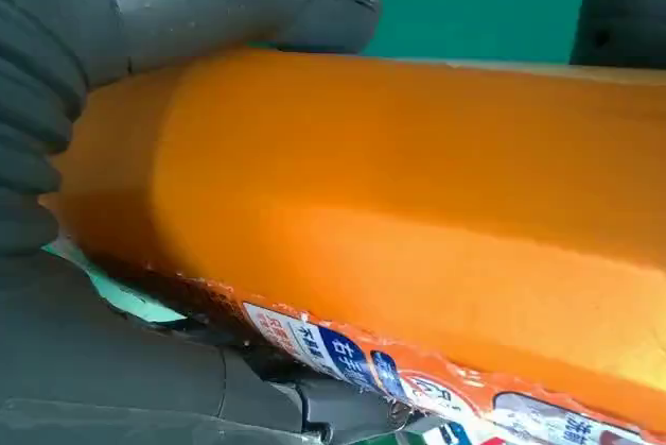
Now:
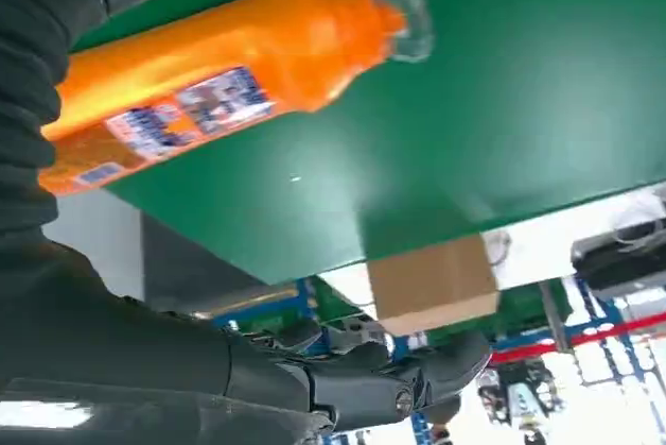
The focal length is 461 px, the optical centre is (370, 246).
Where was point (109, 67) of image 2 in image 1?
out of view
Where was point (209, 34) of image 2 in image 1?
out of view
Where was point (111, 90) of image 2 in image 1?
out of view
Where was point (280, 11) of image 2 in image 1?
out of view
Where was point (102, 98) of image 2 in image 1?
out of view
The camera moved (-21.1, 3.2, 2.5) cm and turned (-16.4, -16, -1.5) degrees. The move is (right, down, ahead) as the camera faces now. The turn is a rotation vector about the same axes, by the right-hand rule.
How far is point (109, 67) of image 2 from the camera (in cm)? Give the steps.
In image 1: out of view, so can't triangulate
Depth ~ 28.1 cm
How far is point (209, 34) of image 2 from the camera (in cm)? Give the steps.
In image 1: out of view, so can't triangulate
Depth ~ 27.9 cm
